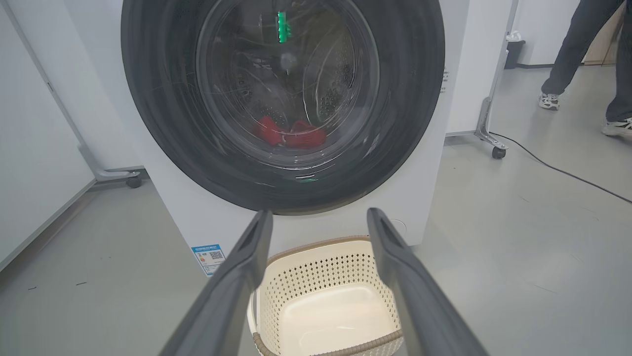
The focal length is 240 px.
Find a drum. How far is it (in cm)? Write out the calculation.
Pixel: (335, 89)
Opposite edges: (200, 84), (376, 85)
Apparent span = sqrt((376 - 200)^2 + (85 - 84)^2) = 176 px
True span: about 28.9 cm
Distance = focal length * true span / apparent span = 240 * 28.9 / 176 = 39.4 cm
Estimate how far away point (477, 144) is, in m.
1.19
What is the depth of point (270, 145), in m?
0.46
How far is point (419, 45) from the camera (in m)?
0.34
